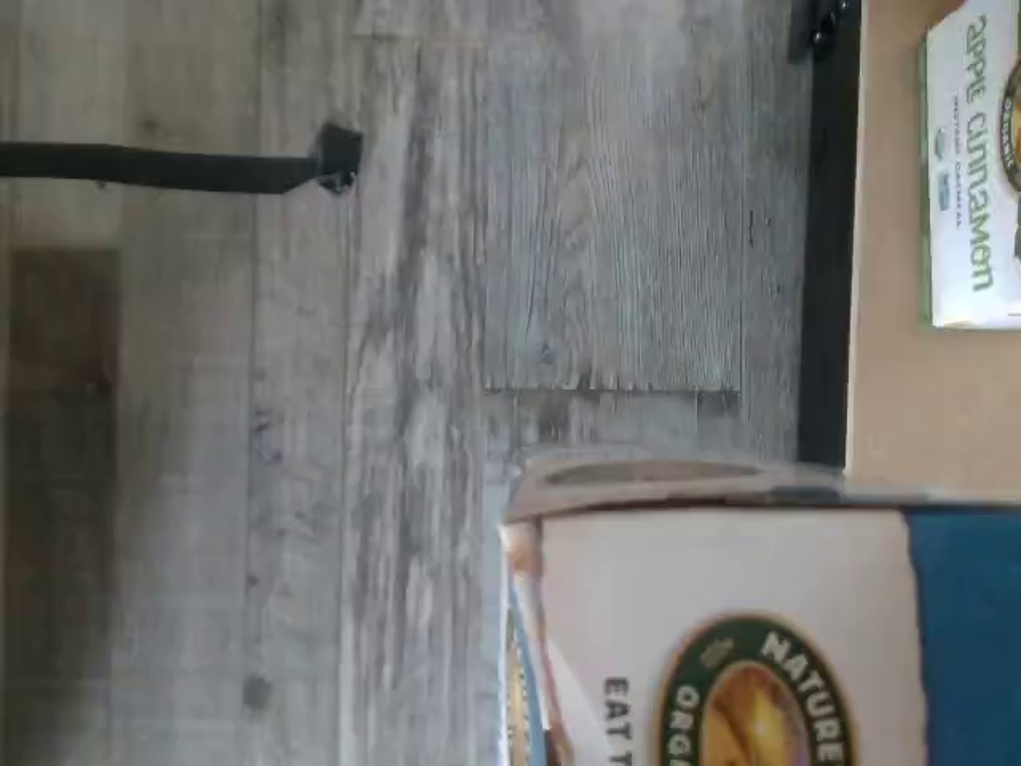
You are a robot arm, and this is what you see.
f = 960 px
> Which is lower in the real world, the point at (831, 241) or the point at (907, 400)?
The point at (831, 241).
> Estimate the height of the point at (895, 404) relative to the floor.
About 7.7 cm.
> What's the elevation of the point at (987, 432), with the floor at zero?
About 7.7 cm.
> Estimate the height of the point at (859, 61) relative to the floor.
About 7.8 cm.
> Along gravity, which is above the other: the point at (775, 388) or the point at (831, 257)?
The point at (831, 257).
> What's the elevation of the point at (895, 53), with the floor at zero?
About 8.1 cm.
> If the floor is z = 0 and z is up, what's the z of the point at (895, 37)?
About 8.1 cm.
